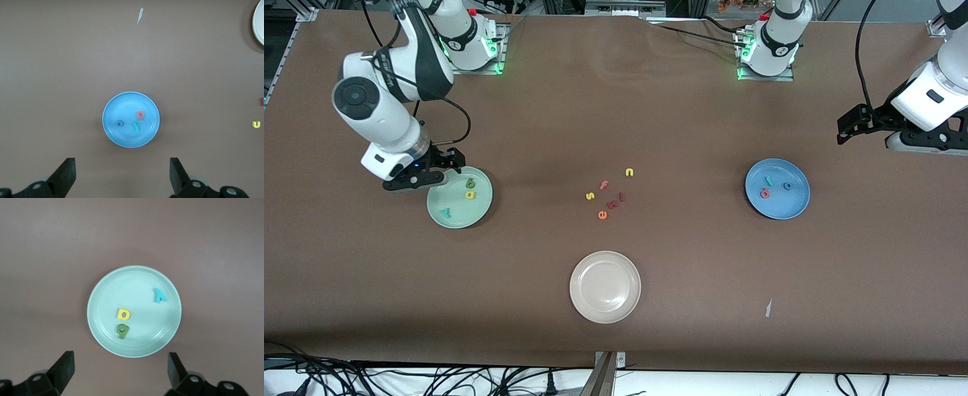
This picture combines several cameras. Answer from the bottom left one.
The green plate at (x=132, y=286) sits 35 centimeters from the camera.
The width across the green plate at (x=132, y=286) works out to 20 centimeters.
